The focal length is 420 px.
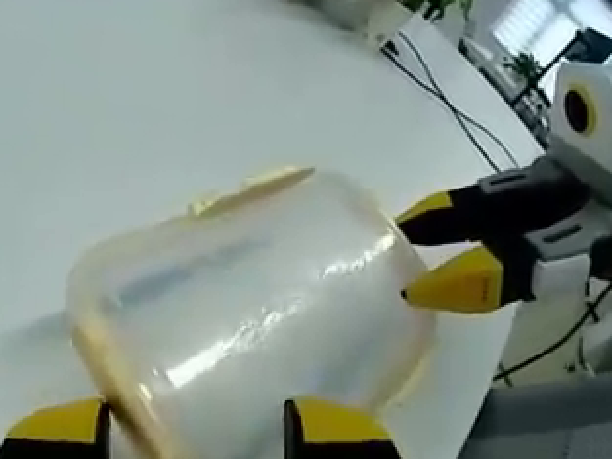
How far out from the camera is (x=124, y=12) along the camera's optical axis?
0.338 m

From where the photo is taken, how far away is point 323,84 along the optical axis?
48.4 centimetres

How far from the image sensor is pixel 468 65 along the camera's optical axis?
1.545 m

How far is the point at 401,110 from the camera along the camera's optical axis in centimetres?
60.1

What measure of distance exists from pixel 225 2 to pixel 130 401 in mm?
521

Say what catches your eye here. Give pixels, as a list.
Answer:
- clear container (247, 325)

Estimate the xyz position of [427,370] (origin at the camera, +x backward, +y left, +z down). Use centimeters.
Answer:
(-30.4, -10.0, 10.8)

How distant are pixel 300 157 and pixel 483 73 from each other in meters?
3.132

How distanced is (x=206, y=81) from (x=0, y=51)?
179 mm

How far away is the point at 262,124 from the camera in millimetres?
353

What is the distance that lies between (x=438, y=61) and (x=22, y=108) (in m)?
1.143

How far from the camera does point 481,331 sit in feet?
1.277

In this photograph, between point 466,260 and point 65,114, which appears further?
point 65,114

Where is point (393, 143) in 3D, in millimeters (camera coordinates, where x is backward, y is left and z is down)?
(-503, -113, -104)

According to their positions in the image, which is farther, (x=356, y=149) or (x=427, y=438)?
(x=356, y=149)

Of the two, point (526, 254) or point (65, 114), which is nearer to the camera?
point (526, 254)

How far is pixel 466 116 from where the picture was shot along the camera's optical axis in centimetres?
85.8

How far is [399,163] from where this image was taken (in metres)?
0.479
